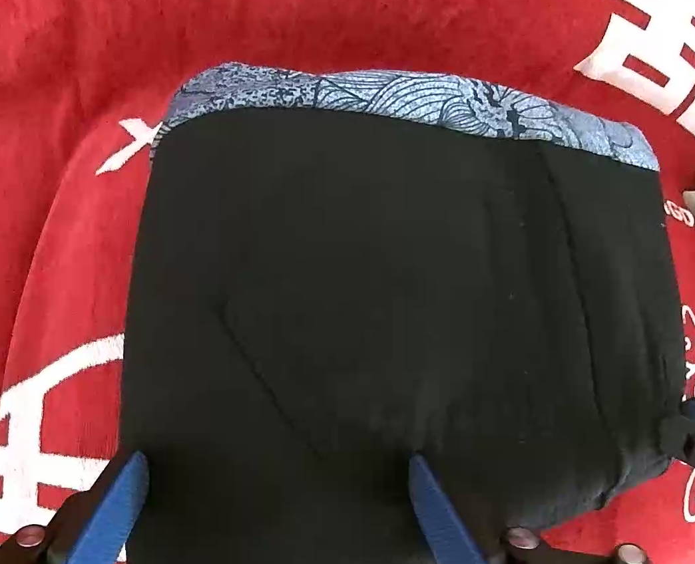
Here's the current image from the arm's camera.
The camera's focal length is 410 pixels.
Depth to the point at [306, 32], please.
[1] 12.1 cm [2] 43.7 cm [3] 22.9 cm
3

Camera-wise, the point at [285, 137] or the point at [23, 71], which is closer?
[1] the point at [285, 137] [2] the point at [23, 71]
1

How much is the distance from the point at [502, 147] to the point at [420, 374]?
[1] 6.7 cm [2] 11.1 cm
2

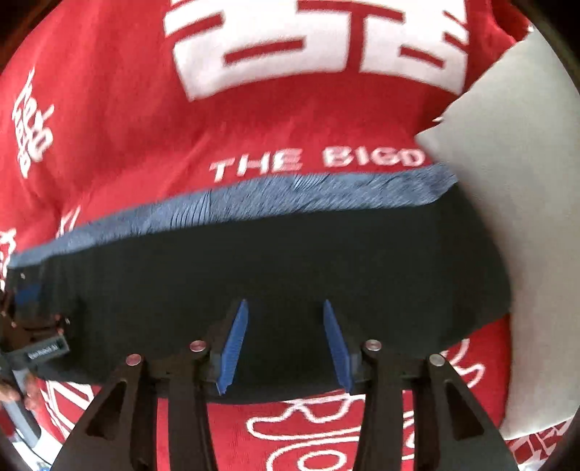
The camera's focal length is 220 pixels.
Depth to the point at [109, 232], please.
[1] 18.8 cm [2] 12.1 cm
1

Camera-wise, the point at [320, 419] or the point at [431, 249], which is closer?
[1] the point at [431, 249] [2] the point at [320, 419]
2

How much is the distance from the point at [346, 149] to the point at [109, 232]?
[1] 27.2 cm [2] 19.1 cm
1

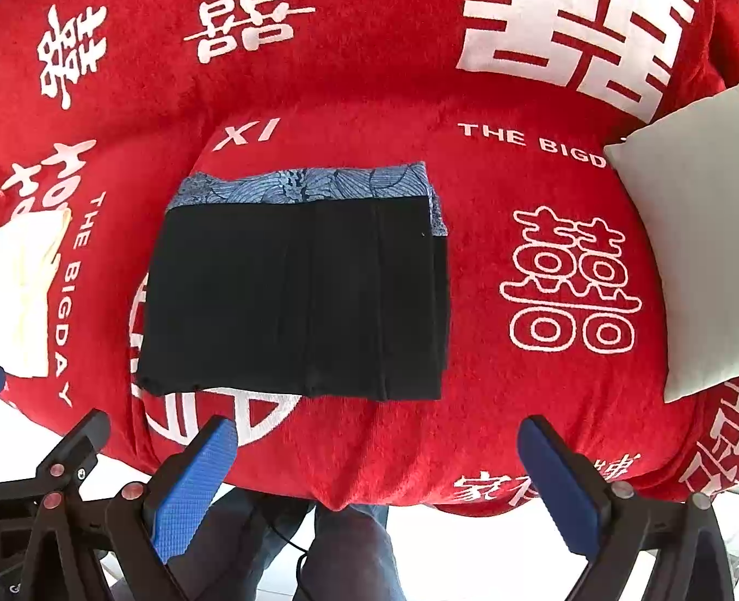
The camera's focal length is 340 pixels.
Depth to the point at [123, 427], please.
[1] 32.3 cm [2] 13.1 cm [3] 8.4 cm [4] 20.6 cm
1

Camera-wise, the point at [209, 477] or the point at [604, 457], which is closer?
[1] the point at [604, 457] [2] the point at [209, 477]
2

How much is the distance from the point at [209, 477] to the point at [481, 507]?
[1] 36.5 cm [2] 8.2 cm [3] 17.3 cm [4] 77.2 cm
1

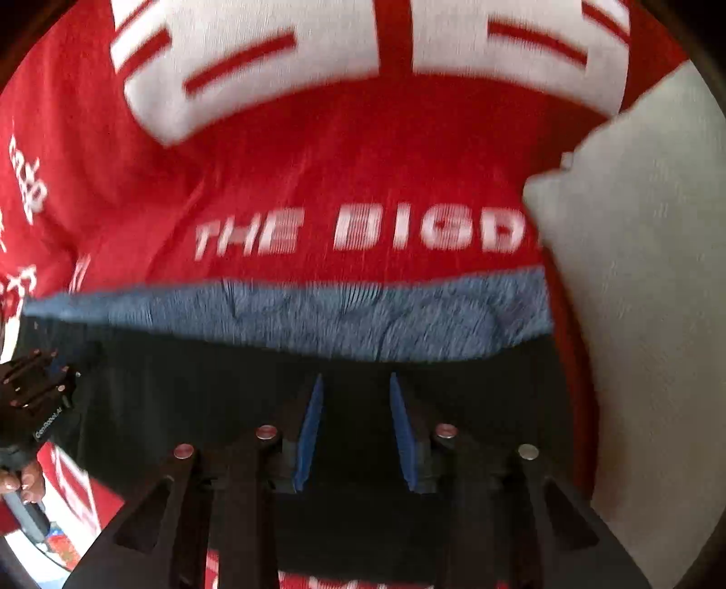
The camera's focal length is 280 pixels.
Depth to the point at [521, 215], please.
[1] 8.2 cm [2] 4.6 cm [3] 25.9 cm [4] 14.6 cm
4

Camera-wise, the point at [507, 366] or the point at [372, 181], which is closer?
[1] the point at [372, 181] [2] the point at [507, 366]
2

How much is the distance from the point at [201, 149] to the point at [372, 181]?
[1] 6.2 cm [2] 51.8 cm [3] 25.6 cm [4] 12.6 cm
4

